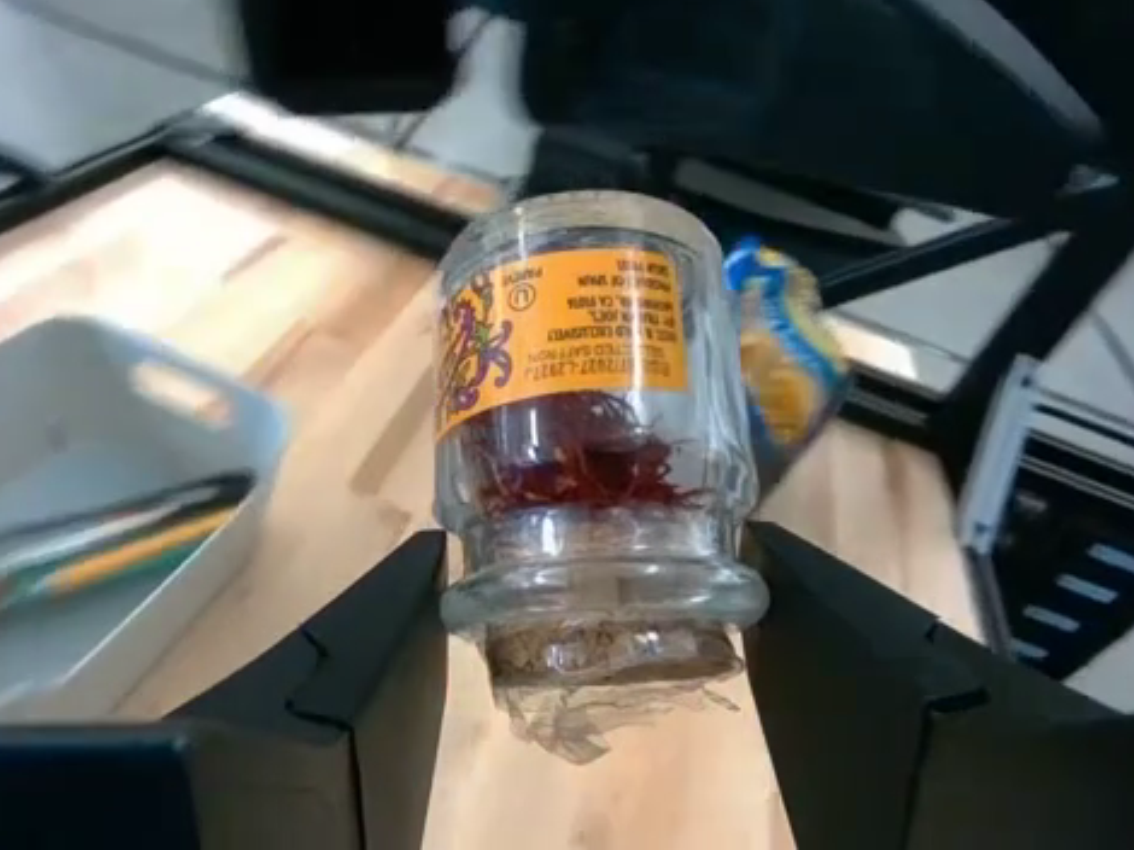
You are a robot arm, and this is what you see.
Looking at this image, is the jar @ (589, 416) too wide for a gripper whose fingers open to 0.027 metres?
yes
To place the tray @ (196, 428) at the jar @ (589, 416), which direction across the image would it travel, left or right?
right
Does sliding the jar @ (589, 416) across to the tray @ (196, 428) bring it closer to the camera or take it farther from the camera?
farther
